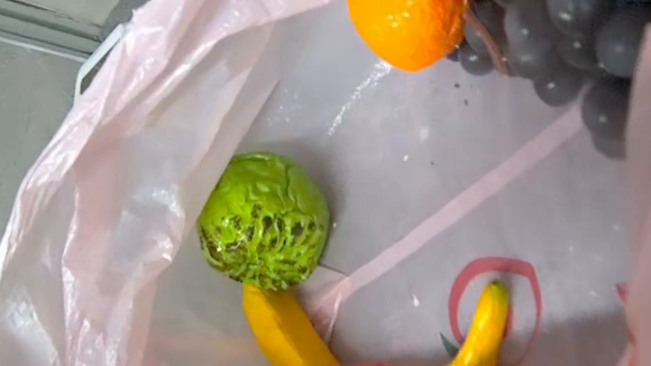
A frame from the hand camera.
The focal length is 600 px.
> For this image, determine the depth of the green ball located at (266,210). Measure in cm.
31.1cm
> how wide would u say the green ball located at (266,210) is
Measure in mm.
65mm
